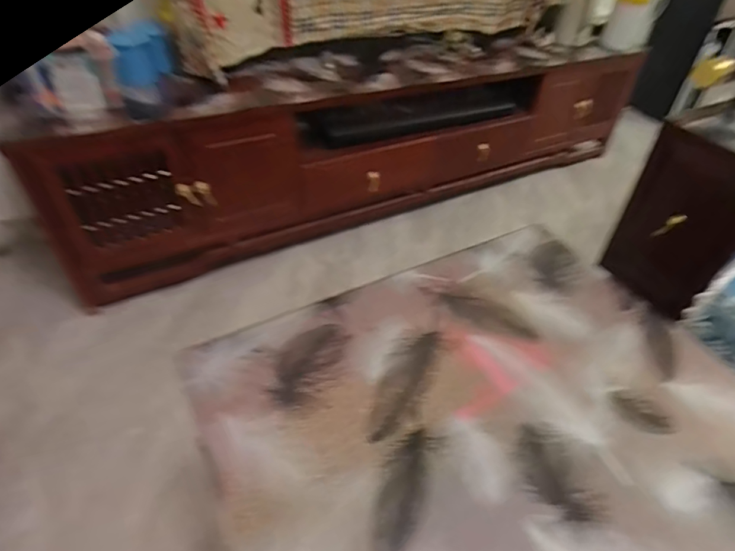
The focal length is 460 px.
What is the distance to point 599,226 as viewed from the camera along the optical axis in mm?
1792

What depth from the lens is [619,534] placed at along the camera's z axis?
1.575 ft

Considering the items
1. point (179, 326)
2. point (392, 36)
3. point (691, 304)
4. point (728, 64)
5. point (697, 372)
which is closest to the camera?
point (697, 372)

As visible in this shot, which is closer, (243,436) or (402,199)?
(243,436)

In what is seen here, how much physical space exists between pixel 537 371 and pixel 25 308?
4.166 ft

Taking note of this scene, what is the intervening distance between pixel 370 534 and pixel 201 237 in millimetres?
999

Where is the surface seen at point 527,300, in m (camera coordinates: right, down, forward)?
(0.267, 0.041, 0.742)

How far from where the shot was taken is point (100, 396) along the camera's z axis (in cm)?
111.6

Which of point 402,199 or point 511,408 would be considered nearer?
point 511,408

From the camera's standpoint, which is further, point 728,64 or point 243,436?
point 728,64

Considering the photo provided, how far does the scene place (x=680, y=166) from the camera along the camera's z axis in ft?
2.847

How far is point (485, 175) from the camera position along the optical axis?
1.802m

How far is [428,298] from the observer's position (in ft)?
2.420

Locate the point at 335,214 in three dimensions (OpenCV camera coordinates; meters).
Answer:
(-0.098, -0.199, 1.511)

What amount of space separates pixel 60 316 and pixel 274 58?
88.8cm

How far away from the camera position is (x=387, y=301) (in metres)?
0.725

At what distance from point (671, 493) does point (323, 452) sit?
0.413 metres

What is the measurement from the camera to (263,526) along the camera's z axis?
0.486 meters

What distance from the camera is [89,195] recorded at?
41.96 inches

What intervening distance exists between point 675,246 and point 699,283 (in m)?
0.089

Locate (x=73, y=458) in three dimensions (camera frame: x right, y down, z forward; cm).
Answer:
(-60.2, 38.0, 102.3)

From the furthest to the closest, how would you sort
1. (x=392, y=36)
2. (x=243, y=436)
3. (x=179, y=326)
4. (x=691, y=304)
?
(x=392, y=36) → (x=179, y=326) → (x=691, y=304) → (x=243, y=436)

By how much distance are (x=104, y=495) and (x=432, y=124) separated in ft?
4.317
